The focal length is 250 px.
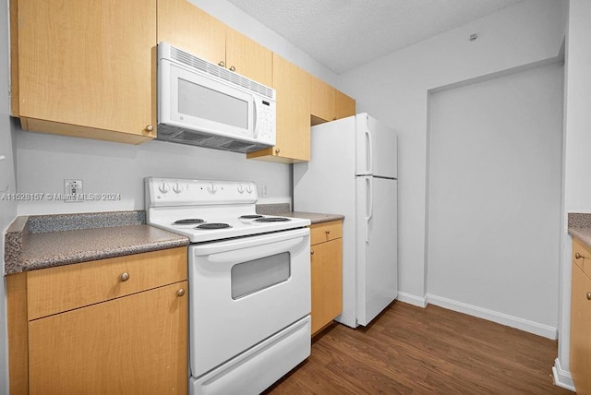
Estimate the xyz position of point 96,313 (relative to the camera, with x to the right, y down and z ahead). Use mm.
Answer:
(-703, 409, 890)

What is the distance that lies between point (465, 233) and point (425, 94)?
1403mm

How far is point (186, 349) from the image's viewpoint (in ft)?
3.72

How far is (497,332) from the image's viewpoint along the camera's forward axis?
2051 mm

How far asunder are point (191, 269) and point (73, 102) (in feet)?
2.91

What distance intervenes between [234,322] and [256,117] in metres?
1.27

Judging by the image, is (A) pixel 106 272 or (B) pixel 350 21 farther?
(B) pixel 350 21

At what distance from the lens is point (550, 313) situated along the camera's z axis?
2002 millimetres

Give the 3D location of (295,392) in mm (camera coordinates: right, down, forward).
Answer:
(-3, 1109, 1431)

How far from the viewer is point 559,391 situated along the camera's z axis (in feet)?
4.66

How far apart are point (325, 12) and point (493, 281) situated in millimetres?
2774

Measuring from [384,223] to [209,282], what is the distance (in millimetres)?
1701

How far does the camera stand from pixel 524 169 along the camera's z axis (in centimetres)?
211

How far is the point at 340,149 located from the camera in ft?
7.06

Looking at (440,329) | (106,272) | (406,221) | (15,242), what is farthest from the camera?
(406,221)

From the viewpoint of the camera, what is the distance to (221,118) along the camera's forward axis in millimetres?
1572

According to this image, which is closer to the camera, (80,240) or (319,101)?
(80,240)

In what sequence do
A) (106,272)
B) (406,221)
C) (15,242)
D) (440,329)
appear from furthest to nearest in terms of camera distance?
1. (406,221)
2. (440,329)
3. (106,272)
4. (15,242)

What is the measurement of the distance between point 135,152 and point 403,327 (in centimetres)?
240

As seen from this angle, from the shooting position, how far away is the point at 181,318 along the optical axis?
3.64 ft

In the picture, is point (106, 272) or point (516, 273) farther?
point (516, 273)

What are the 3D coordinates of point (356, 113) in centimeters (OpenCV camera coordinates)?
(74, -102, 304)

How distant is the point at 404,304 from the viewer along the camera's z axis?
8.45 feet
